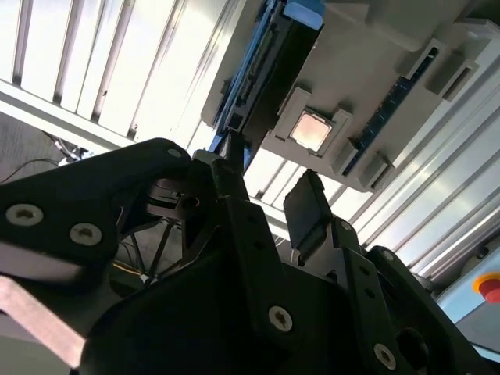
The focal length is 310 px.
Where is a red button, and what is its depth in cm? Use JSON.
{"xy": [490, 287], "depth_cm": 37.1}
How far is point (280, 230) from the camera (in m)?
0.40
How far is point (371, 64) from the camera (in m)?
0.28
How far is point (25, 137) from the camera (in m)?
1.27
